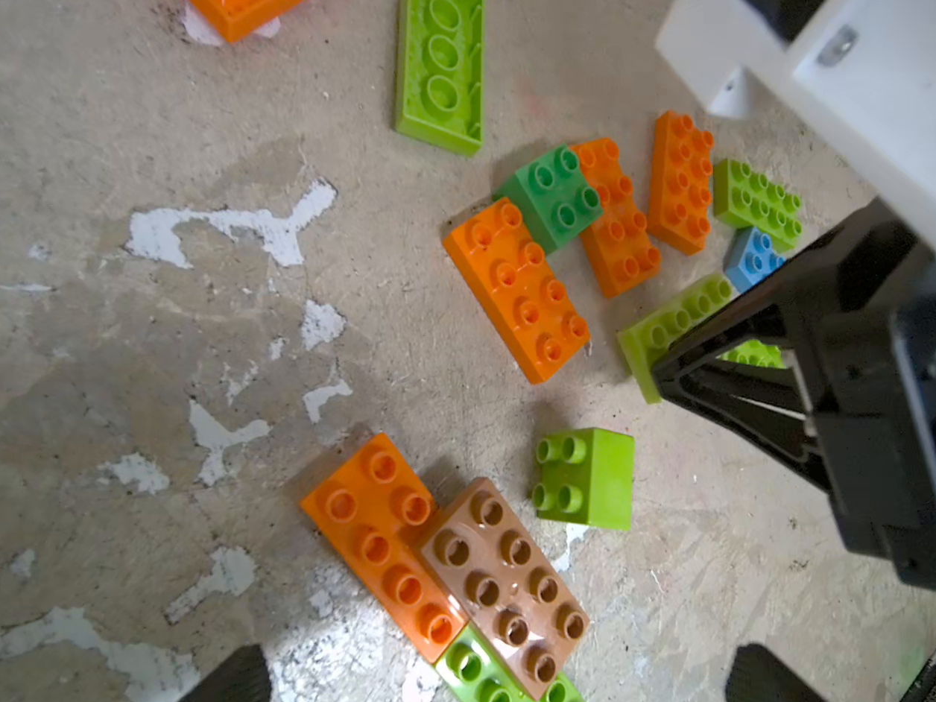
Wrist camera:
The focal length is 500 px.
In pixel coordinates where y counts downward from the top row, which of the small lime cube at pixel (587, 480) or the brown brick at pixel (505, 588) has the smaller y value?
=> the small lime cube
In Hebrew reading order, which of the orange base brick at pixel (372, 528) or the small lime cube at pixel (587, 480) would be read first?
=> the small lime cube
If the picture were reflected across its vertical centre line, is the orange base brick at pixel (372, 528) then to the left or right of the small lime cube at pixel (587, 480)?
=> right
